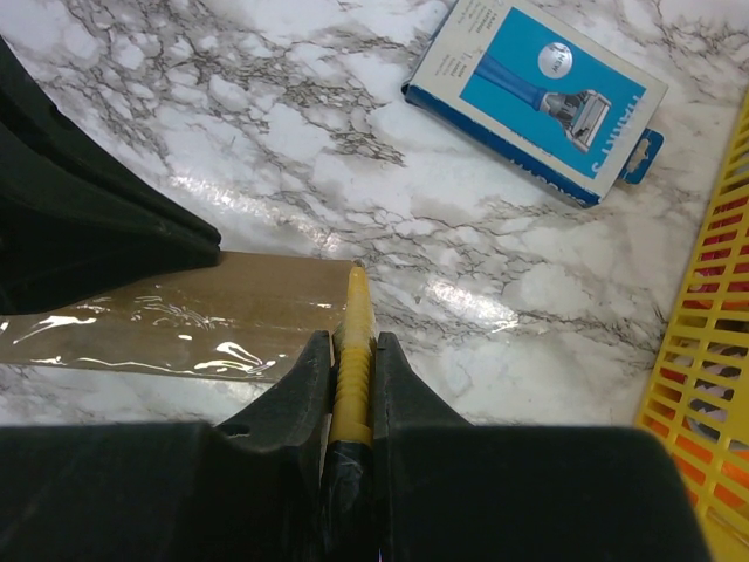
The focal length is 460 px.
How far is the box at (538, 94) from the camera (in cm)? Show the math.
True span ≈ 21.5 cm
Edges: (436, 33), (652, 161)
Apparent span = √((652 - 436)² + (161 - 33)²) = 251 px
Depth = focal length · true span / apparent span = 460 · 21.5 / 251 = 39.4 cm
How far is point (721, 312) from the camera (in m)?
0.338
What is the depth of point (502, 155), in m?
0.390
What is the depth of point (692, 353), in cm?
35.5
